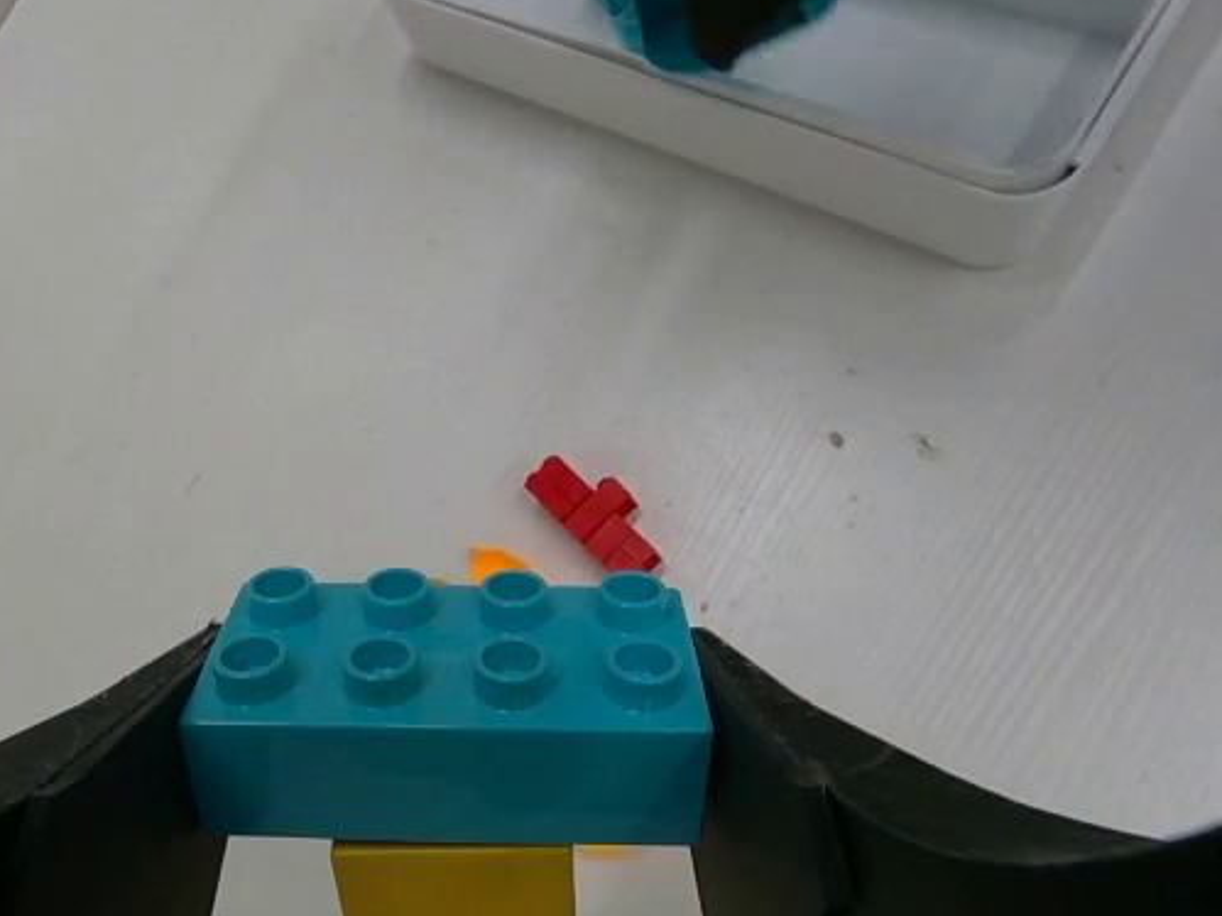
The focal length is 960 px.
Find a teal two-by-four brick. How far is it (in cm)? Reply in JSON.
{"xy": [451, 704], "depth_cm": 11.6}
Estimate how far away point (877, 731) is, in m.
0.294
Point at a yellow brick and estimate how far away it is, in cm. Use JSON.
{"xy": [454, 895], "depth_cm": 12.8}
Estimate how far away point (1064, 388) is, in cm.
29.7
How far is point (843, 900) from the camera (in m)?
0.074
